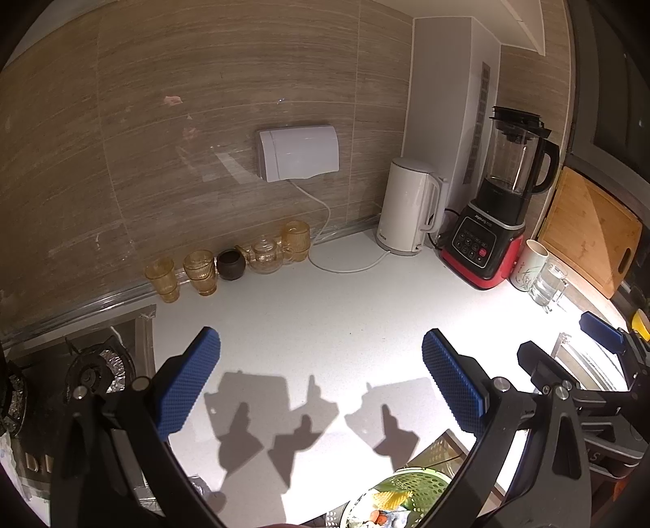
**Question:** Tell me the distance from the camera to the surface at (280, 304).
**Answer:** 530 millimetres

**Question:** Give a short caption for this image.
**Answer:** Robot grippers over a kitchen counter

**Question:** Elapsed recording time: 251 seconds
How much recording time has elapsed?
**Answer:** The elapsed recording time is 251 seconds.

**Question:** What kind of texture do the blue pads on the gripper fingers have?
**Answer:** The blue pads have a fine grid of small raised bumps.

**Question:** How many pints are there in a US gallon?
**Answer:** There are 8 pints in a US gallon.

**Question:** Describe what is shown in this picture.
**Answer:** Black robot grippers with blue pads reach over a white kitchen counter that holds a kettle, a blender, cups and a cutting board, with a gas stove on the left.

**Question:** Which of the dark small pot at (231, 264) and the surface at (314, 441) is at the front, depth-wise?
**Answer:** the surface at (314, 441)

